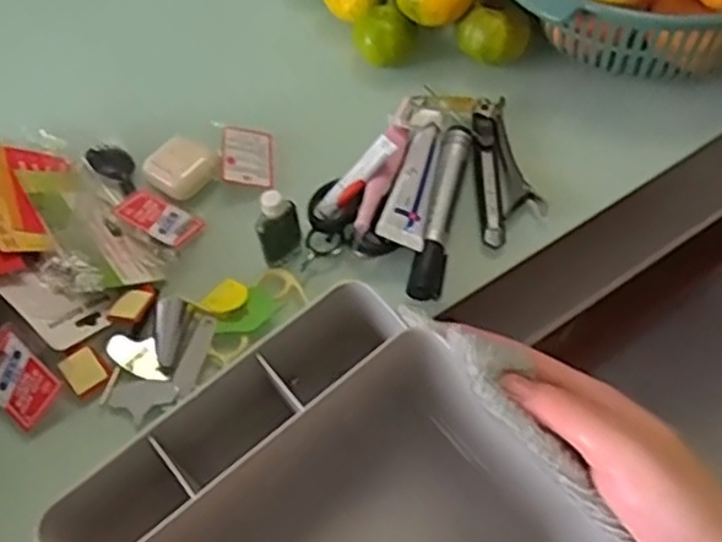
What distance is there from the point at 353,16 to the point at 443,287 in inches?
9.61

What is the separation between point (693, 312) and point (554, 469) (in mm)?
736

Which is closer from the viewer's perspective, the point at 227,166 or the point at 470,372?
the point at 470,372

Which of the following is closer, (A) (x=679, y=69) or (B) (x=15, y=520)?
(B) (x=15, y=520)

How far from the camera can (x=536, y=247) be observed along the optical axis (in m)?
0.481

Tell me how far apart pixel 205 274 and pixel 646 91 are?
33.6 cm

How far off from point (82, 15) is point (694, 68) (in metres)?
0.578

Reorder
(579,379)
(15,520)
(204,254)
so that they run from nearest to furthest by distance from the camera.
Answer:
1. (579,379)
2. (15,520)
3. (204,254)

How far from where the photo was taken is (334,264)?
18.54 inches

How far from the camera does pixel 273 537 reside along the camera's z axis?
37.6 cm

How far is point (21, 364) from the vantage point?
0.422m

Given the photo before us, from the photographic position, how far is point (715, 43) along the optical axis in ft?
1.635

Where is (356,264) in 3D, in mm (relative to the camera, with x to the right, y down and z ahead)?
(-3, -4, 472)

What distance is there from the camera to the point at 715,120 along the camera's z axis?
542mm

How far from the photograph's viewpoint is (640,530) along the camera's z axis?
0.279 meters

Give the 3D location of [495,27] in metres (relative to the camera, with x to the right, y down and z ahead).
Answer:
(0.096, -0.173, 0.533)

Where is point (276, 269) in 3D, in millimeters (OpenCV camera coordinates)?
(-52, -1, 465)

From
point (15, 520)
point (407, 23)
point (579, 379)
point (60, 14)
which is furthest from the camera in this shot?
point (60, 14)

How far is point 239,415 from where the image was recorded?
402 millimetres

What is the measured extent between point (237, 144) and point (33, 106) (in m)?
0.381

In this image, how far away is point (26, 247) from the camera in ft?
1.433

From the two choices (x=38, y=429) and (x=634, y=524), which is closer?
(x=634, y=524)

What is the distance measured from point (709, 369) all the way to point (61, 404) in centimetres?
79.4
